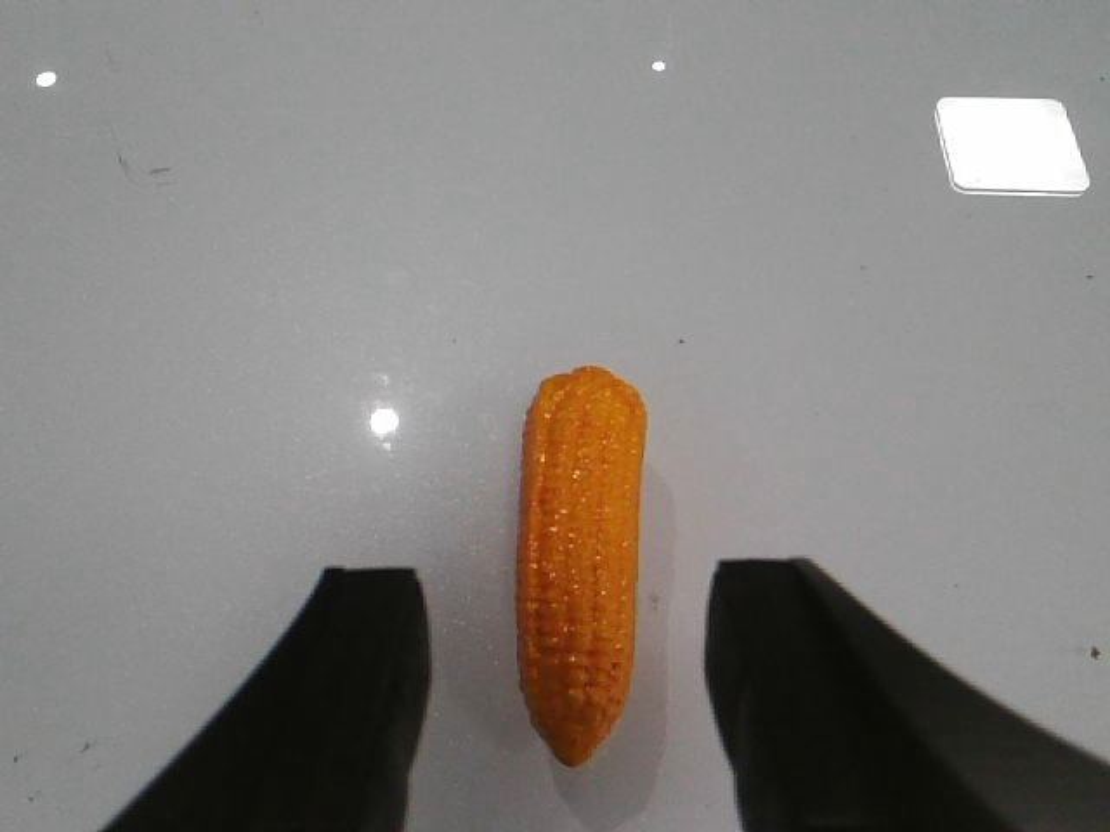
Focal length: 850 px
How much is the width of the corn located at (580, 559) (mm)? about 40 mm
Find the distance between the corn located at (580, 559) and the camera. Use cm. about 27.3 cm
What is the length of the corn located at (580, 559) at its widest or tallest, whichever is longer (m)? about 0.134 m
